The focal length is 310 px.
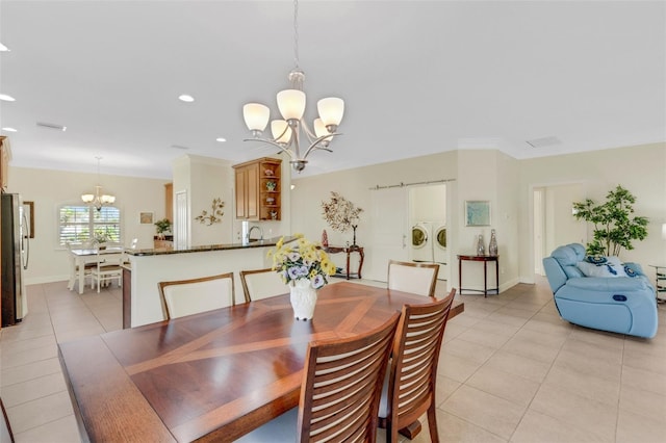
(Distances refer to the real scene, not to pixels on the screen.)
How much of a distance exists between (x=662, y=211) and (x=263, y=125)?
19.9 ft

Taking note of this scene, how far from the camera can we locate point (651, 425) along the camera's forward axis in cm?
195

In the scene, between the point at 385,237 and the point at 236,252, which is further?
the point at 385,237

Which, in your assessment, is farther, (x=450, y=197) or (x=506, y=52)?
(x=450, y=197)

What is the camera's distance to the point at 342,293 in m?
2.37

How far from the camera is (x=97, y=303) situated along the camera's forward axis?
4.86 m

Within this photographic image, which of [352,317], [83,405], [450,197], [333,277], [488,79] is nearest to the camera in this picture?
[83,405]

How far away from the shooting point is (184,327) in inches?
63.7

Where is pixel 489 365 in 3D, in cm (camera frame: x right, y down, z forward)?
(138, 127, 275)

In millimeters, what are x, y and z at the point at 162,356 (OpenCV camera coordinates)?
(-703, 557, 1287)

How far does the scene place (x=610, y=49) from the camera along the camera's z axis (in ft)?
8.03

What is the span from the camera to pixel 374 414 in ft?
4.14

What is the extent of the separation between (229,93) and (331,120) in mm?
1519

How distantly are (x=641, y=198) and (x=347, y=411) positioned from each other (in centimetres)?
619

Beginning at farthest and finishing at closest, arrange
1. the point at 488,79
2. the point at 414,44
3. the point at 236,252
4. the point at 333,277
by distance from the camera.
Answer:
the point at 333,277
the point at 236,252
the point at 488,79
the point at 414,44

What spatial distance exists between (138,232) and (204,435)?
8.54 meters

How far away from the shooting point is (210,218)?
231 inches

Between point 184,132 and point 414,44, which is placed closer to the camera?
point 414,44

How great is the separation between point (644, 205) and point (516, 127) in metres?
2.55

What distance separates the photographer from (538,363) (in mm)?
2779

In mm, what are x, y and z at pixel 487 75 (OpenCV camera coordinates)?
(1417, -1341, 2857)

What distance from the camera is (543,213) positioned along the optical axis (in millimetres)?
7215

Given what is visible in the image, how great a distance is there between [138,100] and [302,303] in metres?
3.05
